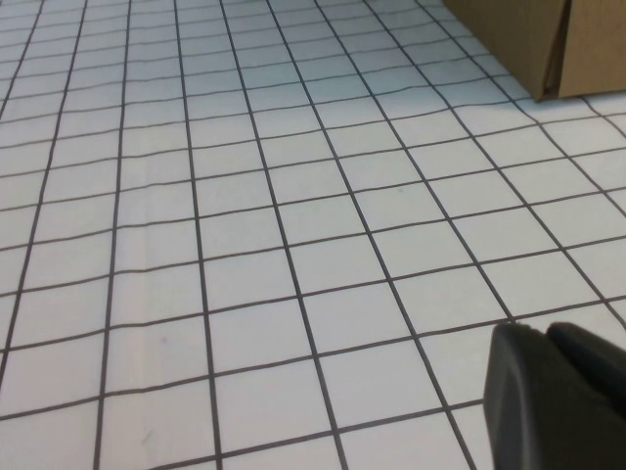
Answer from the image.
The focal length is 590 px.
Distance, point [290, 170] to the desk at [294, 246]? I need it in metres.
Close to 0.076m.
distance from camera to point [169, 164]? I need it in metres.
Estimated at 0.416m.
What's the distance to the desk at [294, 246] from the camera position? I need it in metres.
0.342m or so.
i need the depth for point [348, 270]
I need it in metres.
0.324m from the camera.
